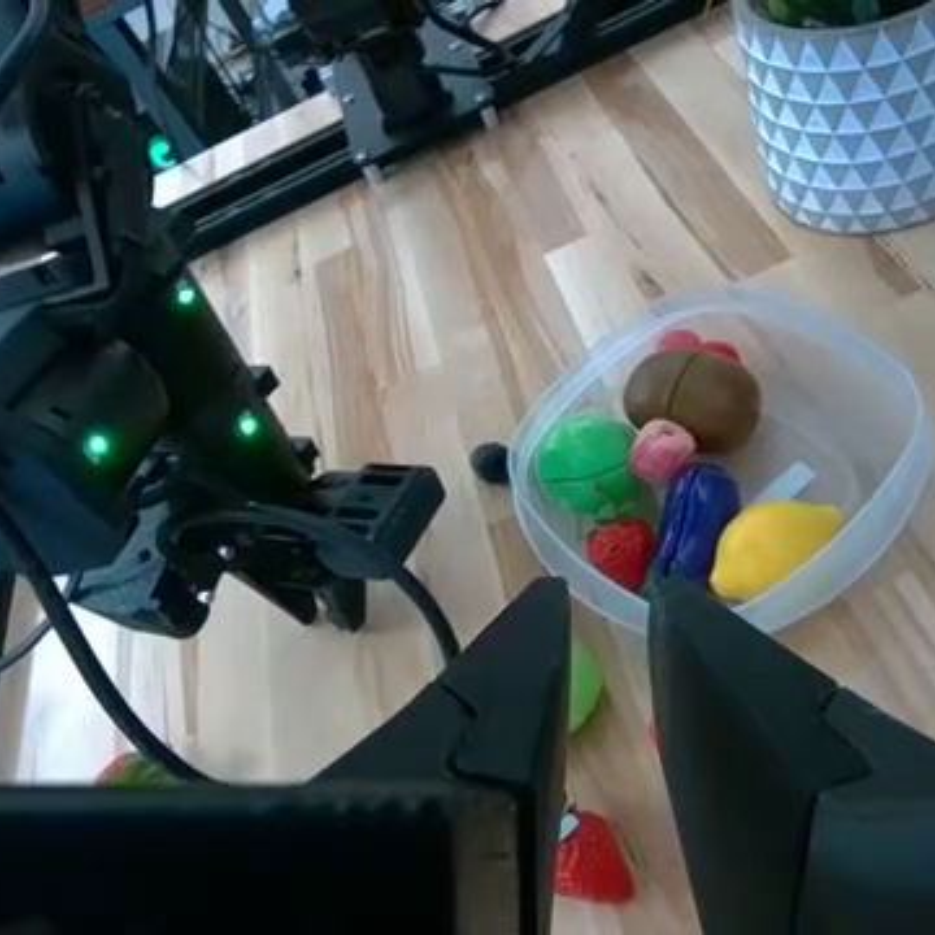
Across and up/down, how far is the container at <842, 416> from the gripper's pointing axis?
In the gripper's own frame, pointing the fingers straight at the container at <842, 416> calls for a shift of 13.5 cm right and 5.9 cm down.
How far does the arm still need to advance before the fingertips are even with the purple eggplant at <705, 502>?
24.3 cm along the approach axis.
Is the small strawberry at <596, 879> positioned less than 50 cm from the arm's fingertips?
Yes.
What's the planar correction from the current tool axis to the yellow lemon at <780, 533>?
The gripper should go 8.1 cm right and 7.8 cm down.
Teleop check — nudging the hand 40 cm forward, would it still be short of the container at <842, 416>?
No.
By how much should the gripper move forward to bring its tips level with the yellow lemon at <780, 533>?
I'd say 20.6 cm.
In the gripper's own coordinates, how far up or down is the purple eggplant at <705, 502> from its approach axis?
Go 8.0 cm down.
